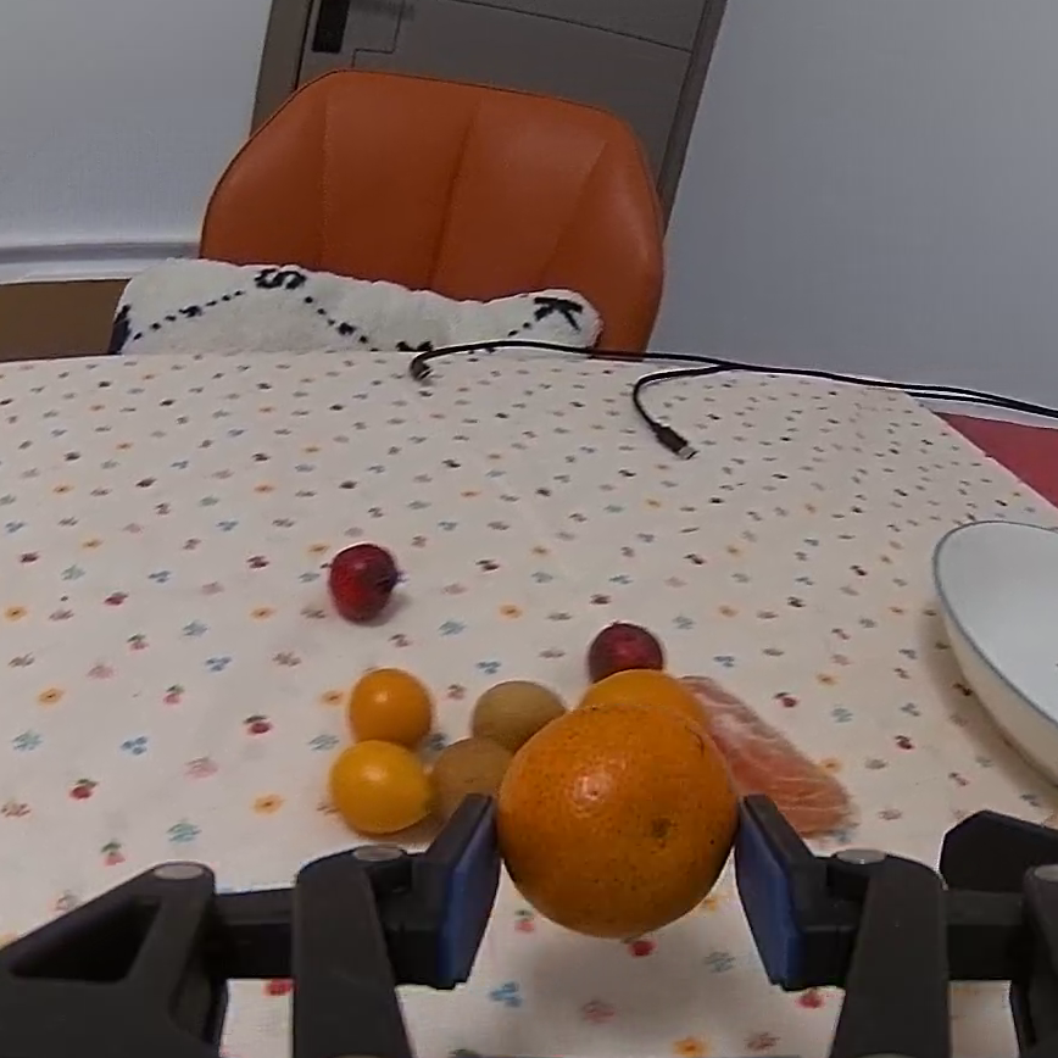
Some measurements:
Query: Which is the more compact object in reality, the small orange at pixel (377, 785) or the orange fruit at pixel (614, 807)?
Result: small orange
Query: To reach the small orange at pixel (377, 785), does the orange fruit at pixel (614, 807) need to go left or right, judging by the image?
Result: left
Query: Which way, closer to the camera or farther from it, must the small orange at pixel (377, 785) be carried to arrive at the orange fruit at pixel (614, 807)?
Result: closer
